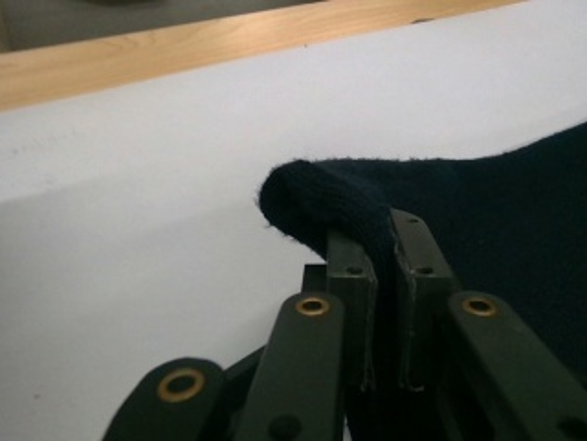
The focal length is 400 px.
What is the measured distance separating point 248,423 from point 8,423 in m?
0.139

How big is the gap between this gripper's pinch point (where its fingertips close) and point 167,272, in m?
0.104

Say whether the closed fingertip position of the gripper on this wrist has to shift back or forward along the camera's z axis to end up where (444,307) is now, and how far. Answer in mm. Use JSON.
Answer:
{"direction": "back", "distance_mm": 42}

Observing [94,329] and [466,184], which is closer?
[94,329]

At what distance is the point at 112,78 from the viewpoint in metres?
0.296

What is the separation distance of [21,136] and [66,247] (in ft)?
0.274

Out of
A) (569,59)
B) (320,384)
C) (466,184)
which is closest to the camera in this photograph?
(320,384)

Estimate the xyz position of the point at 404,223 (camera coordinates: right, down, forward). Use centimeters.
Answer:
(2.7, 0.1, 9.5)

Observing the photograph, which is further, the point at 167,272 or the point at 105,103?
the point at 105,103

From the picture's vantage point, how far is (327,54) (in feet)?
0.957

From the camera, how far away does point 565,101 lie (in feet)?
0.883

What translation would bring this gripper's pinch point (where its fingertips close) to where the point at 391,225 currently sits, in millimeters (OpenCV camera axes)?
(3, -6, -18)

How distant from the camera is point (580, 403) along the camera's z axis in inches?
1.81

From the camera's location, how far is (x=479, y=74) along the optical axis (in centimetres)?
28.4

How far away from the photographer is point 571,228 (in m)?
0.187

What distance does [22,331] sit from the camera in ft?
0.540

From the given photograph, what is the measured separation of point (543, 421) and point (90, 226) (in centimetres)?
19.6

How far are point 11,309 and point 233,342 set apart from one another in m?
0.090

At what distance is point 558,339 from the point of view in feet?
0.495

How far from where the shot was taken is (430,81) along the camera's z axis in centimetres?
27.6

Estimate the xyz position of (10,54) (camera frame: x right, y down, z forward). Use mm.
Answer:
(-204, -120, 308)

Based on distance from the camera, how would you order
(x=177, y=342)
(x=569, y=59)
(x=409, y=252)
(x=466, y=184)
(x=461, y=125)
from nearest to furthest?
(x=409, y=252) < (x=177, y=342) < (x=466, y=184) < (x=461, y=125) < (x=569, y=59)

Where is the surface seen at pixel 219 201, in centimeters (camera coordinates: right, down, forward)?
(-3.7, -1.0, 20.6)

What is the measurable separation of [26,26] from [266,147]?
1578 millimetres

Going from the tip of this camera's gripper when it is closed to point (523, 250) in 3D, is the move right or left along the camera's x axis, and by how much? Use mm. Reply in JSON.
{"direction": "right", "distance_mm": 88}

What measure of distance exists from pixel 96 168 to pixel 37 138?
0.134 feet

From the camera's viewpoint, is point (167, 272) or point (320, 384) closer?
point (320, 384)
